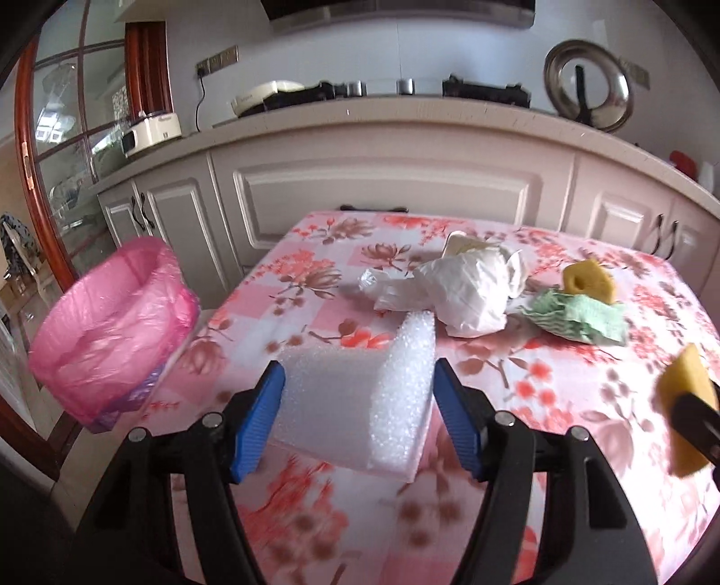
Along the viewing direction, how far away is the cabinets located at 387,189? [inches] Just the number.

18.5

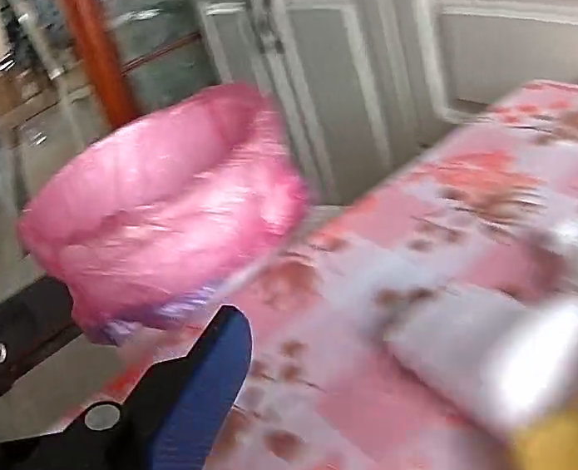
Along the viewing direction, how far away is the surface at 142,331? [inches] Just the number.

14.5

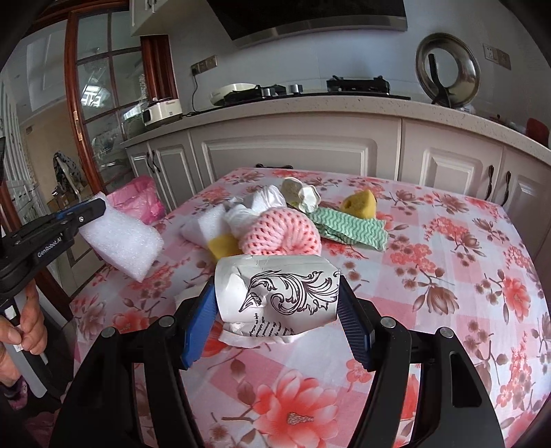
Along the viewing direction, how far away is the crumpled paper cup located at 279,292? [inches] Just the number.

4.0

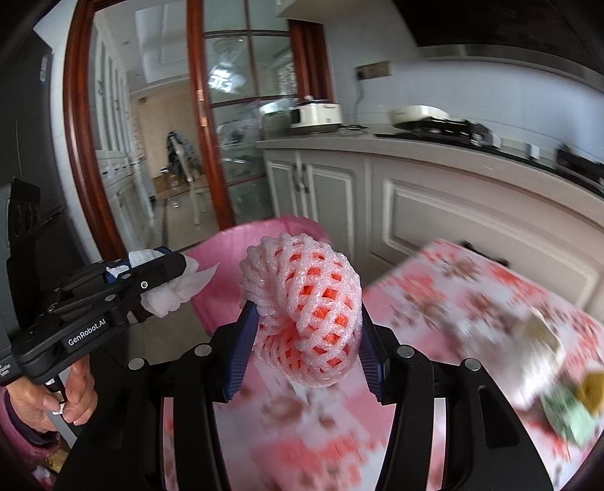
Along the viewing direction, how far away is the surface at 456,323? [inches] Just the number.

10.4

